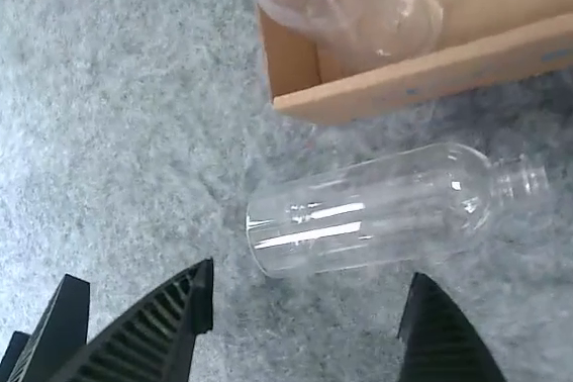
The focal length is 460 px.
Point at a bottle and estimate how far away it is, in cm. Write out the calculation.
Location: (423, 202)
Edges: (251, 246), (545, 173)
Size in pixels = √((545 − 251)² + (246 − 173)²) = 303 px
Real size ≈ 13.9 cm
Depth = focal length × real size ÷ size in pixels = 460 × 13.9 ÷ 303 = 21.1 cm
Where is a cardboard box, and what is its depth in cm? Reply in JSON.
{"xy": [508, 8], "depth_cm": 17.4}
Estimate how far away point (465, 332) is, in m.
0.102
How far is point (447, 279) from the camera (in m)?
0.199
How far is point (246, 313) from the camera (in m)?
0.264
